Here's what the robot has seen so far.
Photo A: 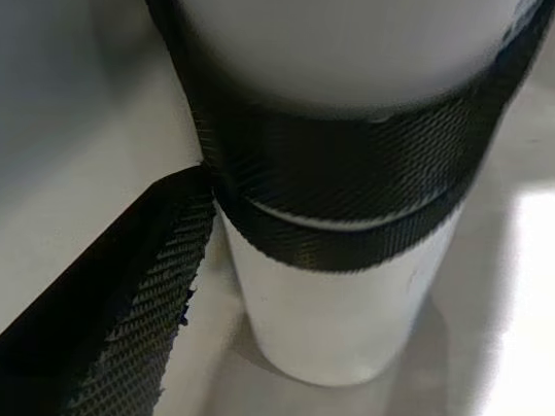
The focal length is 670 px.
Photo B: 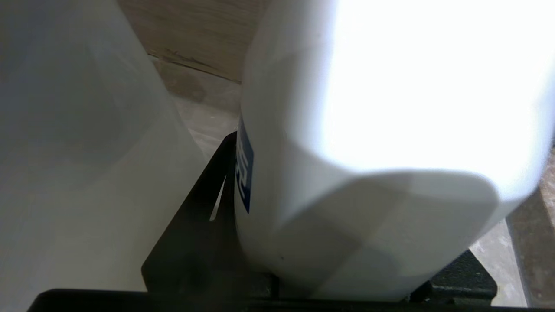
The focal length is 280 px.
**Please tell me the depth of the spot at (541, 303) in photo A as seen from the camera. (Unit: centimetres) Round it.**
23 cm

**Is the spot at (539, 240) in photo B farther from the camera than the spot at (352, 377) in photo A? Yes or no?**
yes

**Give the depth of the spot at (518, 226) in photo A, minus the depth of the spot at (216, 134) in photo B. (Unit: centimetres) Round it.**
-11 cm

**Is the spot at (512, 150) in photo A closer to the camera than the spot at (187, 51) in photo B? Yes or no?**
yes

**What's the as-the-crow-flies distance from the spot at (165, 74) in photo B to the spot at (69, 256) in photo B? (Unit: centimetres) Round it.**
25 cm

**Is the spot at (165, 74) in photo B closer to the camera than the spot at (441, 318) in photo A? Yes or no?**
no

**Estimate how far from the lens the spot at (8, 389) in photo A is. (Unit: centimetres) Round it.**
8 cm

